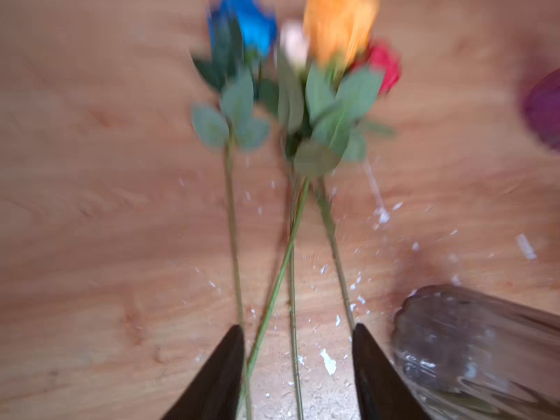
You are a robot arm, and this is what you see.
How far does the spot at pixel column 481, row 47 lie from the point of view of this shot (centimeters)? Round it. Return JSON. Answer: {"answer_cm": 31}
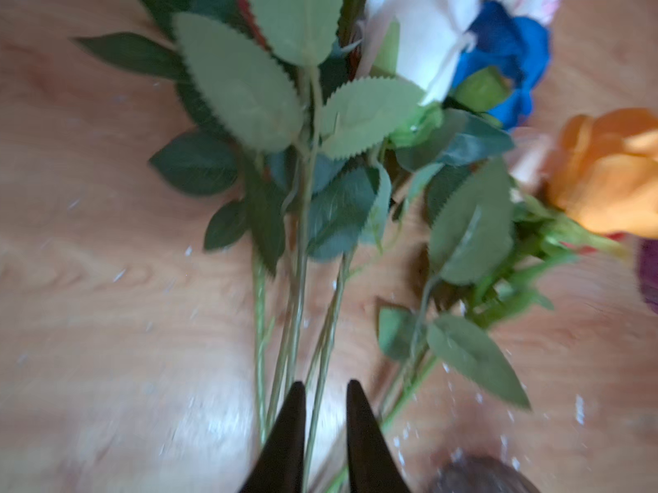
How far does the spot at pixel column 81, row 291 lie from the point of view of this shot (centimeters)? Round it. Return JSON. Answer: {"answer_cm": 13}
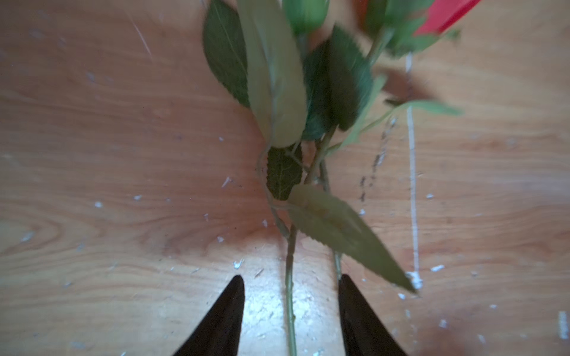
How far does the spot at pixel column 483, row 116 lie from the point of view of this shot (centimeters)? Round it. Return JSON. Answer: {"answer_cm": 15}
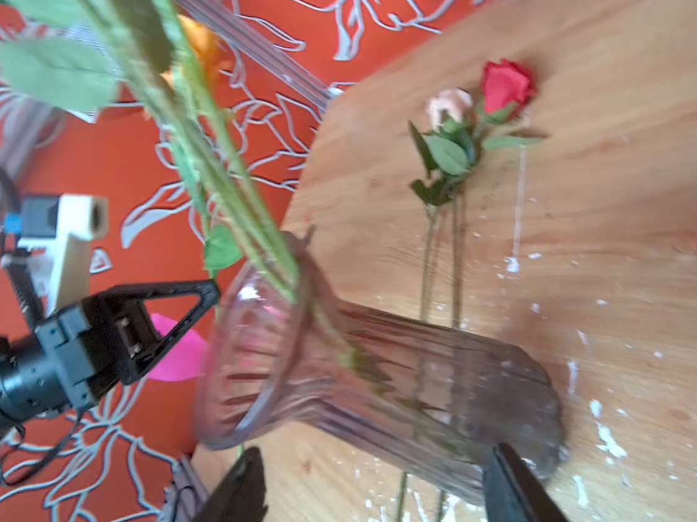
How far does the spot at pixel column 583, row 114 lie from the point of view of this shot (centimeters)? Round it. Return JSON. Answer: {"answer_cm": 35}
